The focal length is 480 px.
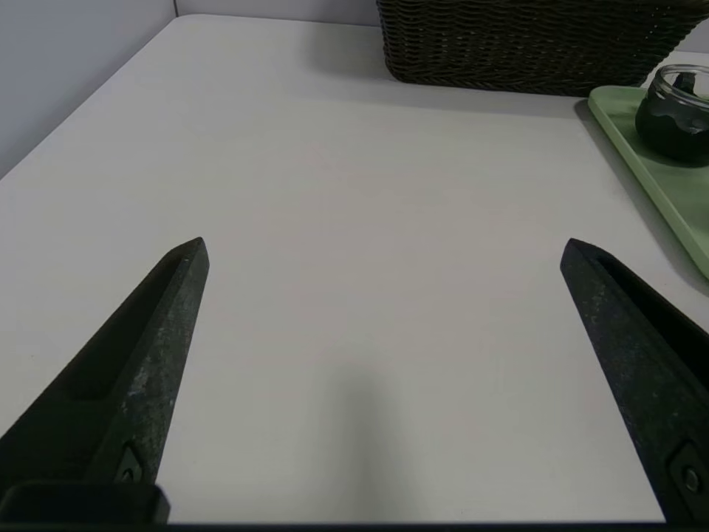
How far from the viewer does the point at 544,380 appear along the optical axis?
21.8 centimetres

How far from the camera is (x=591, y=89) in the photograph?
0.436 m

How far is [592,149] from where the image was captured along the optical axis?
0.375m

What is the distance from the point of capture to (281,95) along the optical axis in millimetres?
411

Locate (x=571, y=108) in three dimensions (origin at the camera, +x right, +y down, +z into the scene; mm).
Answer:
(193, -140, 426)

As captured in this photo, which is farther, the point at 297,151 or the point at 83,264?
the point at 297,151

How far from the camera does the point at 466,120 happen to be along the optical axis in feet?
1.304

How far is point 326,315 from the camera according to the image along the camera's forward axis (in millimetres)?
238

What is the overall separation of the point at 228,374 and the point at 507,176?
23.6 cm

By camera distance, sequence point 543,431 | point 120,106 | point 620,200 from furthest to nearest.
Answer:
1. point 120,106
2. point 620,200
3. point 543,431

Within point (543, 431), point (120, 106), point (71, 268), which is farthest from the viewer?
point (120, 106)

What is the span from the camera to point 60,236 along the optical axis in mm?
267

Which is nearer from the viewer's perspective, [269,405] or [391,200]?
[269,405]

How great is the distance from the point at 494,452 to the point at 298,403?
8.2 centimetres

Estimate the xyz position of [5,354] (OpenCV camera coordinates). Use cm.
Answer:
(-15.8, 4.0, 21.0)

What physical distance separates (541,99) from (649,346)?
0.403 m

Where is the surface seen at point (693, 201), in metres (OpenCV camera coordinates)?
(0.231, -0.044, 0.328)

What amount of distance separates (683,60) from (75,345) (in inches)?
25.69

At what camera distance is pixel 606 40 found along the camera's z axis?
0.392 metres

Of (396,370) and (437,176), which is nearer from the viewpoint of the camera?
(396,370)

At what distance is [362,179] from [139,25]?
0.331m

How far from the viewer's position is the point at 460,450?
0.629 feet

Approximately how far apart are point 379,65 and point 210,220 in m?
0.278
